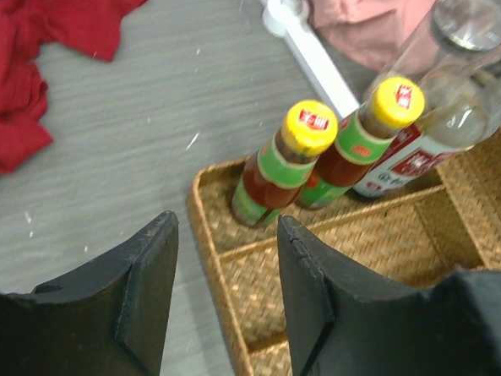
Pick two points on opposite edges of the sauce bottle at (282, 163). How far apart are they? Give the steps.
Real size ≈ 4.0 cm
Opposite edges: (260, 149), (307, 179)
Size in pixels = √((307 - 260)² + (179 - 149)²) = 56 px
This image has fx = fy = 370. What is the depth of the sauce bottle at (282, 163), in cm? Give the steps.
Depth = focal length × real size / size in pixels = 370 × 4.0 / 56 = 26.4 cm
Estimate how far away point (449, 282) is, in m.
0.037
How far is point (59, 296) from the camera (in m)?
0.062
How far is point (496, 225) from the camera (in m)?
0.425
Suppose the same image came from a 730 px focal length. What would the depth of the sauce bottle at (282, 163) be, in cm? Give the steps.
Depth = focal length × real size / size in pixels = 730 × 4.0 / 56 = 52.1 cm
